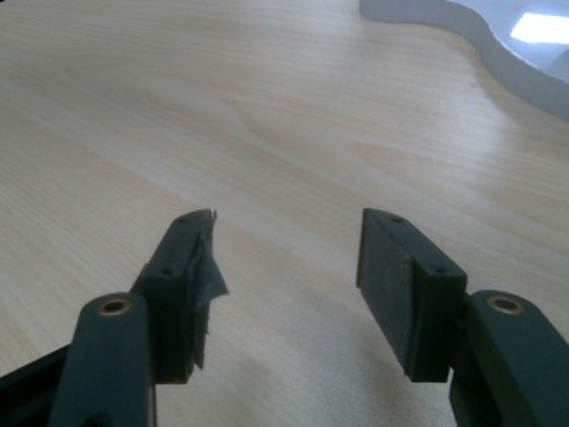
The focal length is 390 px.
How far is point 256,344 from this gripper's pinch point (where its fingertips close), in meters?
0.04

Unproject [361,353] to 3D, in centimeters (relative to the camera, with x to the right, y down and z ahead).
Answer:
(2.4, 4.4, 12.4)

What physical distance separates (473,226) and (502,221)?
0.033 feet

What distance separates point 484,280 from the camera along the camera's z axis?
13.4 centimetres

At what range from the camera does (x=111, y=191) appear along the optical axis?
7.56 inches

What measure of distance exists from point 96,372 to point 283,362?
8.3 centimetres

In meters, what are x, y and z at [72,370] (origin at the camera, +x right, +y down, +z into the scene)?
(-0.030, 0.022, 0.051)

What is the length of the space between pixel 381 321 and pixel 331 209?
0.08 m

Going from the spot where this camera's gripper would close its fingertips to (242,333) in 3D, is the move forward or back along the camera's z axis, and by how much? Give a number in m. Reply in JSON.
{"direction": "forward", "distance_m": 0.020}

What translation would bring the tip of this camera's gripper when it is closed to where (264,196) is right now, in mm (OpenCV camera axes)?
(-9, -16, 61)

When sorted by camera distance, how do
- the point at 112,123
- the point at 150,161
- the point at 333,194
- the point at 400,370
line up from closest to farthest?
the point at 400,370 < the point at 333,194 < the point at 150,161 < the point at 112,123

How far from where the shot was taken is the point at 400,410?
113 millimetres

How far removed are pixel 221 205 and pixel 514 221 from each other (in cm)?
11.5

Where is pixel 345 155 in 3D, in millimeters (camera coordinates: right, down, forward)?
(28, -27, 182)

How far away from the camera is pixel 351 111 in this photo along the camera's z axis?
0.20m

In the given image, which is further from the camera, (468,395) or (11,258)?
(11,258)

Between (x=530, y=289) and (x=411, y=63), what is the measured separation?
141mm

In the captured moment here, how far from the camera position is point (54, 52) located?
32.5 cm

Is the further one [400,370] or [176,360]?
[400,370]

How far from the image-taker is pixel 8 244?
17.8cm

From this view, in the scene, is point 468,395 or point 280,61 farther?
point 280,61

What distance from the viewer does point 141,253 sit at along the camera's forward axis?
0.16 meters

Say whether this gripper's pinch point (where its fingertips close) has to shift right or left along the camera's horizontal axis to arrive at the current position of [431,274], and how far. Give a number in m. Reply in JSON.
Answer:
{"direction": "right", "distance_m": 0.027}

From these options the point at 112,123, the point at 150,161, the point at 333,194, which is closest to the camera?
the point at 333,194

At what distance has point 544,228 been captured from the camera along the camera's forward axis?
14.3 centimetres

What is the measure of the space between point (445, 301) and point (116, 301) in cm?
6.0

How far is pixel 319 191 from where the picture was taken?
171 millimetres
